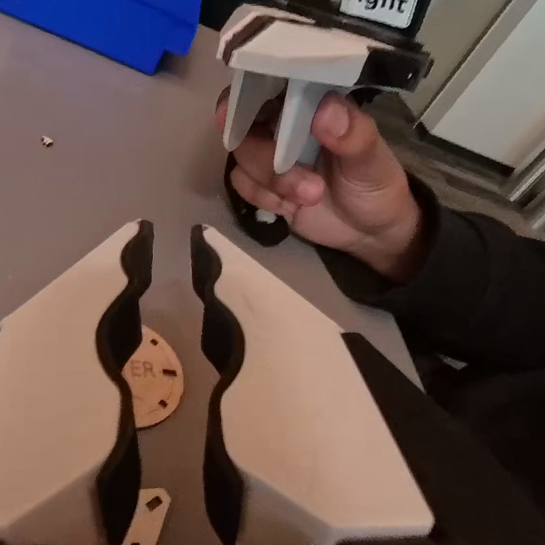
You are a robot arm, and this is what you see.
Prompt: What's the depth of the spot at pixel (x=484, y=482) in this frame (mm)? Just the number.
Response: 75

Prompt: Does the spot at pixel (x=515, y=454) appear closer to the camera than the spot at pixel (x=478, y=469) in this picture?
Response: Nope

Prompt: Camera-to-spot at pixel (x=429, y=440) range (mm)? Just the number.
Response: 80

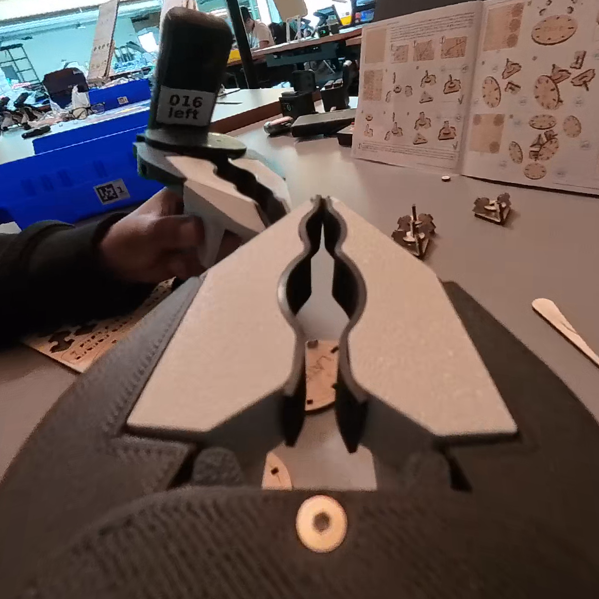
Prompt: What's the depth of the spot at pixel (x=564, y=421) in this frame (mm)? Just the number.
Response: 67

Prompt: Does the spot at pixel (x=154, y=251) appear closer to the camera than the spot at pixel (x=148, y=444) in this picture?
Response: Nope

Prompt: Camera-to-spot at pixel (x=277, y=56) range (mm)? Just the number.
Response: 2977

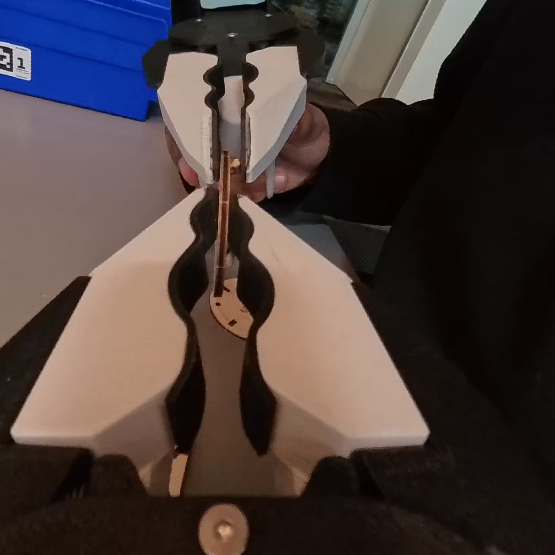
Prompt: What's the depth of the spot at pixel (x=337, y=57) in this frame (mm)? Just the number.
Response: 3742

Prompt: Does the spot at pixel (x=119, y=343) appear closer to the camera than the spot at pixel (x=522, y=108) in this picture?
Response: Yep

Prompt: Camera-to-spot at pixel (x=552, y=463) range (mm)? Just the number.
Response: 183

